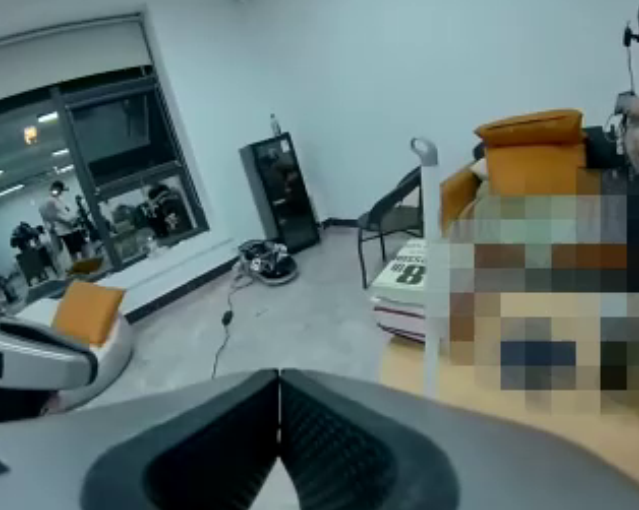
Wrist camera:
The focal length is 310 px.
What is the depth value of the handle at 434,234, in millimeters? 382
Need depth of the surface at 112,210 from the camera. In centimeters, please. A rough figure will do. 223
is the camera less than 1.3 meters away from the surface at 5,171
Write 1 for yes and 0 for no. 0
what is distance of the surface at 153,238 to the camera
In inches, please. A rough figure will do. 98
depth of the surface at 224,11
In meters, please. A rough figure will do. 2.33
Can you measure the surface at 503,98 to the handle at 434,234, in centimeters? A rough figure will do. 184
